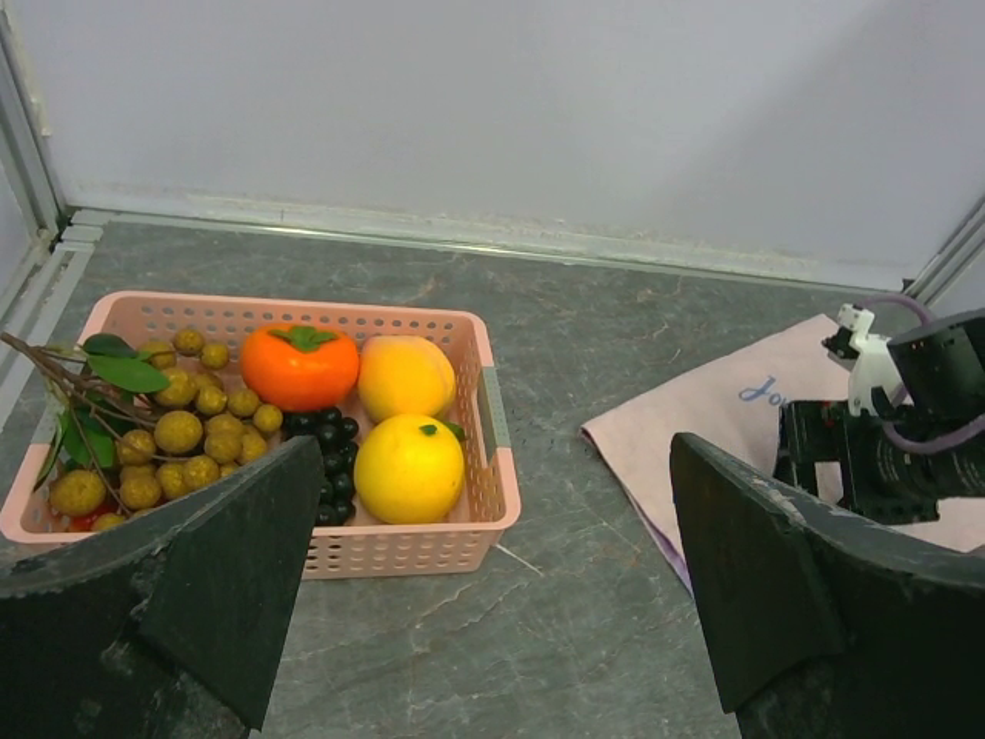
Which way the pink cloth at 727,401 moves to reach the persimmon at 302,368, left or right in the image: left.
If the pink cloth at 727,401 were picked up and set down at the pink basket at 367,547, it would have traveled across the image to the left.
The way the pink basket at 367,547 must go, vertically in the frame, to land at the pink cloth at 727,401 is up.
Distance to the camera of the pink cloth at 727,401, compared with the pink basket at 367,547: farther.
